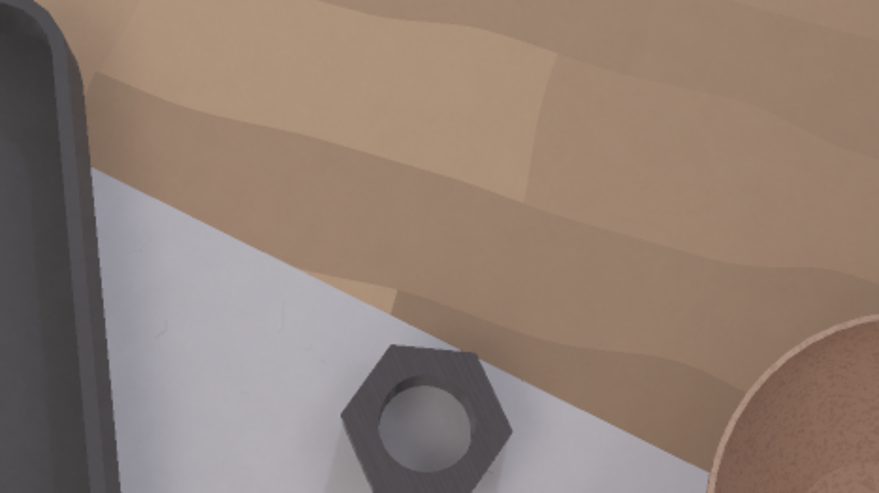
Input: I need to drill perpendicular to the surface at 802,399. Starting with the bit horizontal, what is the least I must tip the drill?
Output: 33°
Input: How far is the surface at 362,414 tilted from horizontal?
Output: 0°
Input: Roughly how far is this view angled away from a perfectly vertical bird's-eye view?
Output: 13°
